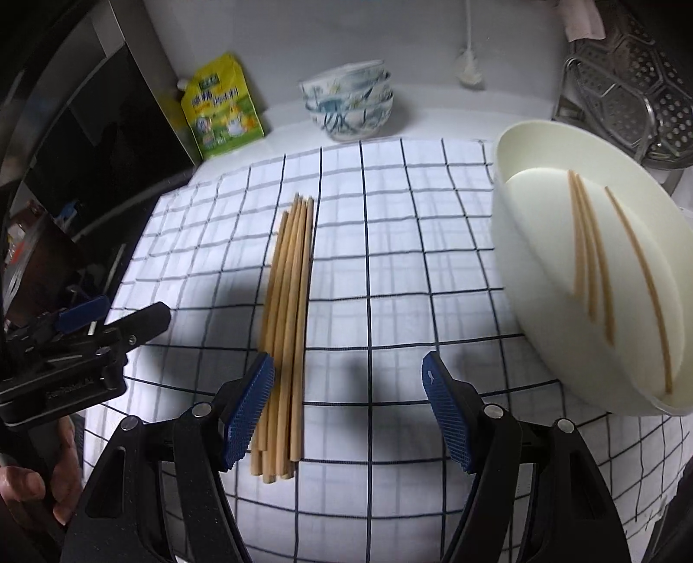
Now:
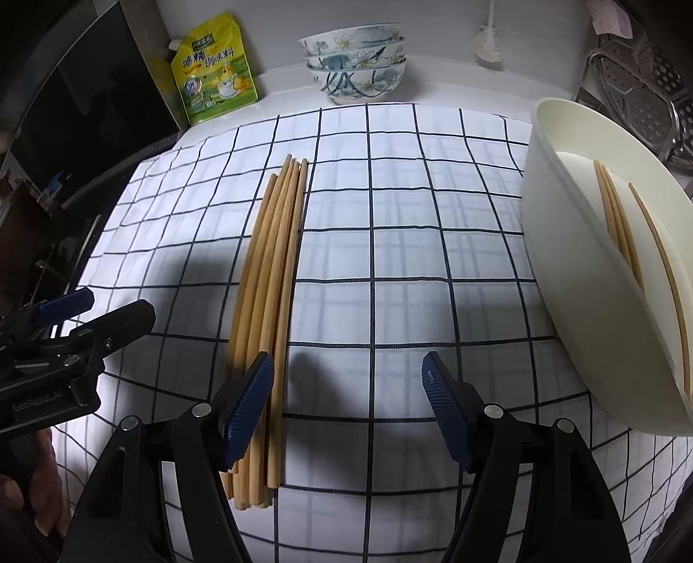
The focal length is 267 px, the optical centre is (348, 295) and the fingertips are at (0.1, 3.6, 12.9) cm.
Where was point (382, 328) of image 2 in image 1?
[377, 333]
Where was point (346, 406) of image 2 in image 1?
[351, 394]
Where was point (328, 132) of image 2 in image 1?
[329, 170]
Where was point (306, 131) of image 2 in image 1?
[309, 169]
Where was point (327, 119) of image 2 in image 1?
[327, 158]
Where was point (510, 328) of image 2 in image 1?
[482, 329]
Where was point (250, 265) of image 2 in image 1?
[272, 289]
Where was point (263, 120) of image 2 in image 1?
[271, 159]
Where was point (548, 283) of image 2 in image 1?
[510, 290]
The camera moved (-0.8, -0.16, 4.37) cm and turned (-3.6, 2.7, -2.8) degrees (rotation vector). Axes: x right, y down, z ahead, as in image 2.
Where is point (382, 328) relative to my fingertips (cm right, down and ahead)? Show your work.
In image 1: (377, 333)
Lens distortion: small
Corrected for the turn = (377, 333) rotated by (3.6, -2.7, 2.8) degrees = (363, 317)
Disparity in x = 363 - 382 = -19 px
Pixels from centre = 363 - 348 = 15 px
Depth = (focal length * move right - pixels from centre * move ahead) / disparity = (267 * (-0.8) - 15 * 4.37) / (-19) = (-213.6 - 65.55) / (-19) = -279.15 / (-19) = 14.7 cm
Right of the camera = (x - centre x) * depth / focal length = (382 - 348) * 14.7 / 267 = 1.9 cm
Down from the camera = (y - centre y) * depth / focal length = (328 - 295) * 14.7 / 267 = 1.8 cm
Offset = (right, down, depth) - fingertips = (1.9, 1.8, 14.7) - (0.1, 3.6, 12.9) = (1.8, -1.8, 1.8) cm
Between the fingers? no
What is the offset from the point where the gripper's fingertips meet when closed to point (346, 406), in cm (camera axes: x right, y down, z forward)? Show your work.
In image 1: (351, 394)
Lens distortion: small
Corrected for the turn = (351, 394) rotated by (3.6, -2.7, 2.8) degrees = (334, 375)
Disparity in y = 375 - 406 = -31 px
Pixels from centre = 375 - 295 = 80 px
Depth = (focal length * move down - pixels from centre * move ahead) / disparity = (267 * (-0.16) - 80 * 4.37) / (-31) = (-42.72 - 349.6) / (-31) = -392.32 / (-31) = 12.7 cm
Right of the camera ≈ -0.1 cm
Down from the camera ≈ 5.6 cm
Offset = (right, down, depth) - fingertips = (-0.1, 5.6, 12.7) - (0.1, 3.6, 12.9) = (-0.2, 2.0, -0.2) cm
Between the fingers? no
